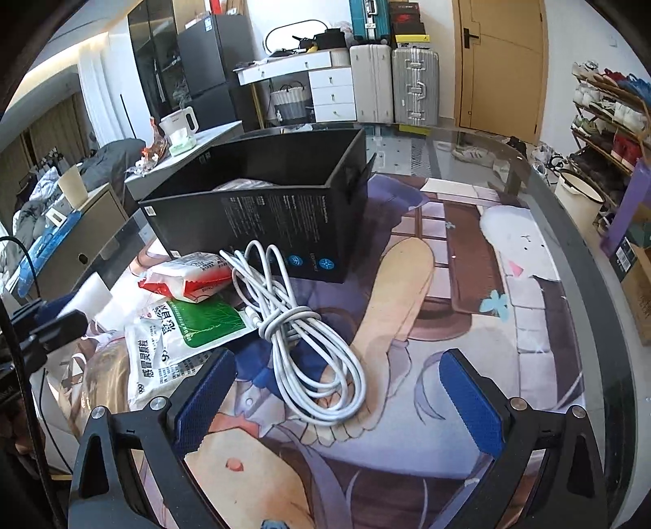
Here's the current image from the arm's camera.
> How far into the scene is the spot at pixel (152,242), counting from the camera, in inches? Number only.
9.7
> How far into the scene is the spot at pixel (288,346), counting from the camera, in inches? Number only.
5.7
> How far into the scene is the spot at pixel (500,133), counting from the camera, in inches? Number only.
67.5
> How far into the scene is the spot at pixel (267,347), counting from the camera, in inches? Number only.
5.7
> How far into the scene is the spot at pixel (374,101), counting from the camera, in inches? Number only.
59.9
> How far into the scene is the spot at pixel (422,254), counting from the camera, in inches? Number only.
7.3
